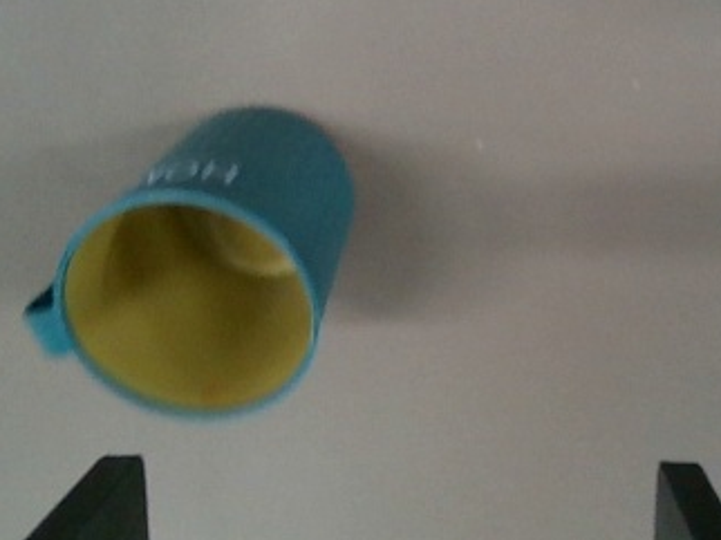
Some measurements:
(1) I need to line up with the cup. How far sideways? Answer in centimetres.
Solution: Approximately 9.8 centimetres to the left.
(2) How far does the hand need to go straight ahead to be even with the cup? Answer in centimetres.
Solution: 18.1 centimetres more.
